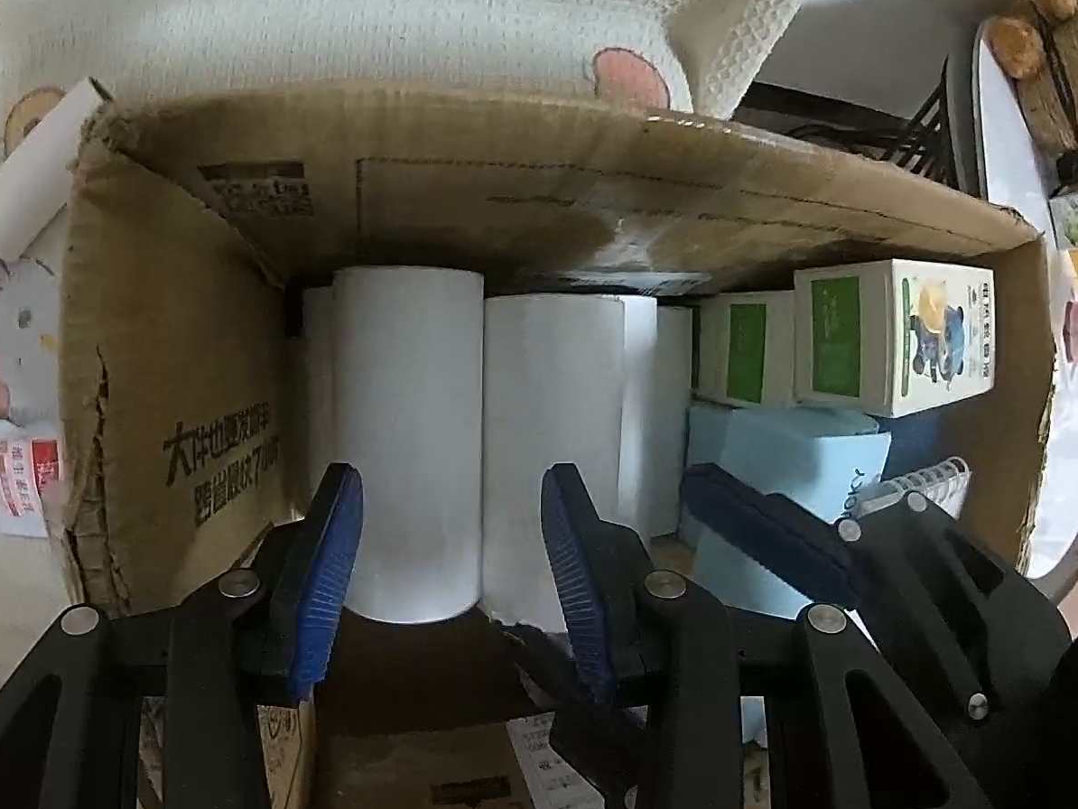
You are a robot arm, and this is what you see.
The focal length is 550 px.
the cardboard tube seen at (27,190) vs the cardboard box seen at (208,207), which is further away Answer: the cardboard tube
how wide would u say the white paper roll seen at (408,325) is
(Unit: centimeters) Answer: 4.0 cm
In this picture, how far from the camera is the white paper roll seen at (408,325) (centimeters)? Answer: 14.3 cm
dist the cardboard box seen at (208,207) to the cardboard tube seen at (27,190) (centimeters)? Answer: 19.2 cm
